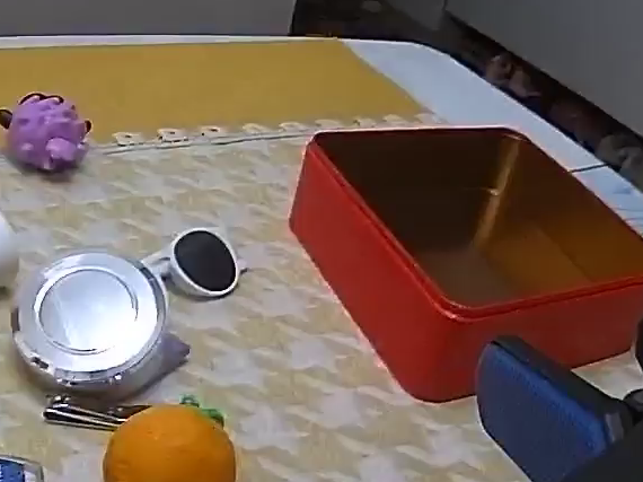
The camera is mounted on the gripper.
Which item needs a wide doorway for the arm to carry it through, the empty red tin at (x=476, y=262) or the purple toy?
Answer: the empty red tin
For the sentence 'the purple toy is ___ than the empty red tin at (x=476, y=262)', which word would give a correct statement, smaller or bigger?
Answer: smaller
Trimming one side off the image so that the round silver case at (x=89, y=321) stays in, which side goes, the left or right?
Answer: right
